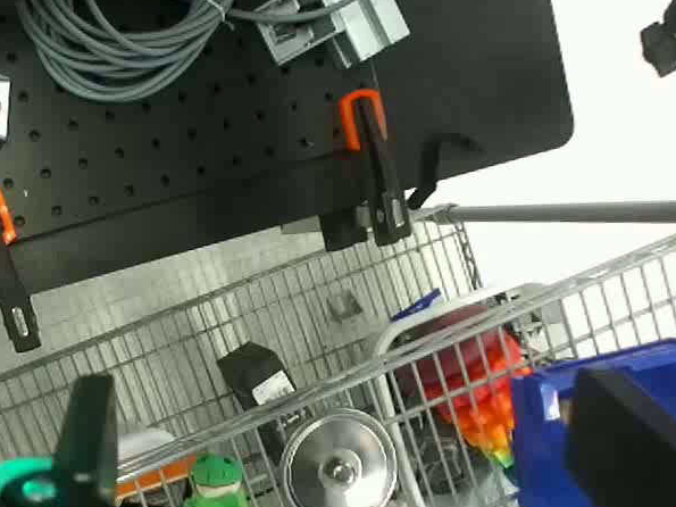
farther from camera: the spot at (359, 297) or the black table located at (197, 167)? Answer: The spot at (359, 297)
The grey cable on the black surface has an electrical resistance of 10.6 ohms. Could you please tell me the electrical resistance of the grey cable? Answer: 10.6 ohms
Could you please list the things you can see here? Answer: A grey cable, orange and black clamps, wire baskets, a round metal lid, a black box, a green frog-like toy, a colourful red and orange item and a blue container.
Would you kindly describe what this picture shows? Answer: A black perforated surface holding a few items is seen from above, beside wire baskets filled with assorted objects.
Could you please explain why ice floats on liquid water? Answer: Ice floats because it is less dense than liquid water.
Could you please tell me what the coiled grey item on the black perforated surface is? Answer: A coiled cable
